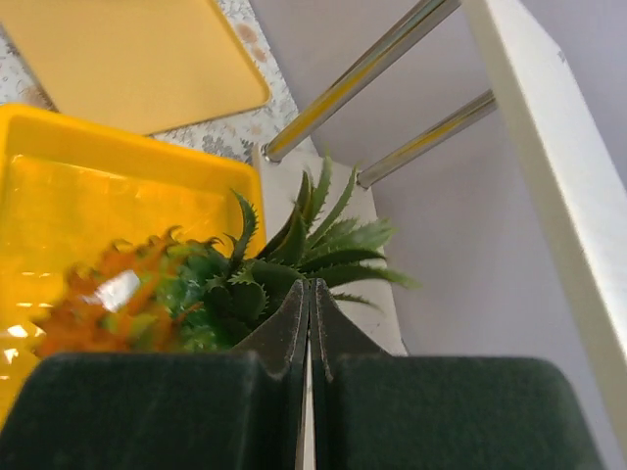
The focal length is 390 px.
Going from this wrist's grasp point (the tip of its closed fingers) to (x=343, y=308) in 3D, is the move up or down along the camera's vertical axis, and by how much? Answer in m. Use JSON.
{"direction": "down", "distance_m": 0.065}

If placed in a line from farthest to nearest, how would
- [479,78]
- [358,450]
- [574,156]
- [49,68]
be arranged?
[479,78], [49,68], [574,156], [358,450]

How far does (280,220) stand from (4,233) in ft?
0.852

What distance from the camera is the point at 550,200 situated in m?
0.207

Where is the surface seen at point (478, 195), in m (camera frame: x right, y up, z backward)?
(0.218, 0.058, -0.507)

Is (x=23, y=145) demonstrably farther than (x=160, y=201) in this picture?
No

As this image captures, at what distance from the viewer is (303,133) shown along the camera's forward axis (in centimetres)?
43.1

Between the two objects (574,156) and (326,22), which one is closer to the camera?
(574,156)

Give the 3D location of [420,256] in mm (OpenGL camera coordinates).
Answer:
(162, -25, -582)

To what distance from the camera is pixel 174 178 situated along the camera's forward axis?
0.436 meters

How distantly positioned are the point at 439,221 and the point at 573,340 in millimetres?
222

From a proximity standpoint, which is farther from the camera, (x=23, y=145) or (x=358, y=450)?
(x=23, y=145)

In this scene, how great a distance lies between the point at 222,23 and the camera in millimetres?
598

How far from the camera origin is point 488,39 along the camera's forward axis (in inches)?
9.68

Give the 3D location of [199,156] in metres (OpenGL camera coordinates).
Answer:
(-0.123, 0.089, -0.413)

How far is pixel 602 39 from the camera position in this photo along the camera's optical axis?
1.284 feet

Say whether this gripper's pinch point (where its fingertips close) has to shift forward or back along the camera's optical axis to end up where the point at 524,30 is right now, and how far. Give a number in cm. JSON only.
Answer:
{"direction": "forward", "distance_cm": 15.2}

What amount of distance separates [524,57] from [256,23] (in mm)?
528

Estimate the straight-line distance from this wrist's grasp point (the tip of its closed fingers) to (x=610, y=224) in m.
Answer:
0.224

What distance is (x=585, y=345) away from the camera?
0.185 m

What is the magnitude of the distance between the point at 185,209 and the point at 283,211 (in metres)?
0.114

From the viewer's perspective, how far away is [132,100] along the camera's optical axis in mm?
453

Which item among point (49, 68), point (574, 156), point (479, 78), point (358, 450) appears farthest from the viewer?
point (479, 78)

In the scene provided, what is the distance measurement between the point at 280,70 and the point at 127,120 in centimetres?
31.6

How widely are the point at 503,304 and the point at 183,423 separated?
0.563 m

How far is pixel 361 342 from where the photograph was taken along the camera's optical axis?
0.087 metres

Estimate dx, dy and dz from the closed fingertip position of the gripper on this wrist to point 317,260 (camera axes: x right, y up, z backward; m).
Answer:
(0.003, 0.010, -0.019)
